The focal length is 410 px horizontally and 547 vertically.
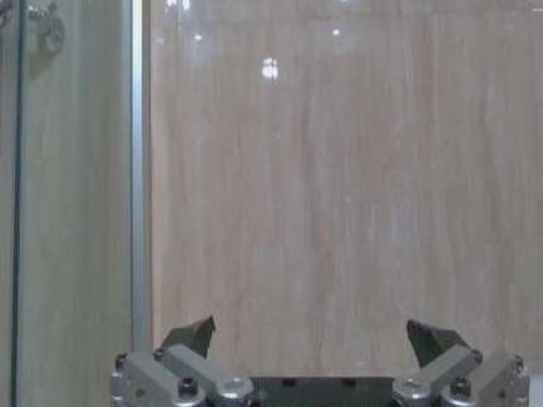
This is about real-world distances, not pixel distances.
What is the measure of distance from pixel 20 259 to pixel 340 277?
0.567 metres

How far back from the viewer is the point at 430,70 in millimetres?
907

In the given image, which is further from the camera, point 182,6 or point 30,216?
point 182,6

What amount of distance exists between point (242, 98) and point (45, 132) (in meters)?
0.435

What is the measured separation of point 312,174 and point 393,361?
0.339 m

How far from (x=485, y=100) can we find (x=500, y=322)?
0.366 m

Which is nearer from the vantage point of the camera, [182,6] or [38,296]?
[38,296]

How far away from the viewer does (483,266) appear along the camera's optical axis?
2.743 ft

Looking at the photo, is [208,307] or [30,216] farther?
[208,307]

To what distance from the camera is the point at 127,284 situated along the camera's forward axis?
0.842 meters

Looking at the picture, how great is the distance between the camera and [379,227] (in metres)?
0.866

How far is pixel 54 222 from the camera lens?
0.617 meters

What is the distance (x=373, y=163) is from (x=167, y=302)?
1.620 feet

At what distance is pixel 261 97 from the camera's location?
3.042 feet

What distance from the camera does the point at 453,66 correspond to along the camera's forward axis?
90.4 centimetres

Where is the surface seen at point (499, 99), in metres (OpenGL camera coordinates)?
(0.511, 0.175, -0.885)

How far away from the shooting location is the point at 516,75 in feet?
2.921

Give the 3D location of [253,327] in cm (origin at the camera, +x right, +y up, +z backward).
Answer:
(-3.8, -19.3, -84.8)

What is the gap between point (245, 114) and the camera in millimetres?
924

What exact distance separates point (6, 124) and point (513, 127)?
3.065 ft

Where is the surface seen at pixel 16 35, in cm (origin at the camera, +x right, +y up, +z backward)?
(-32.1, 15.9, -53.1)
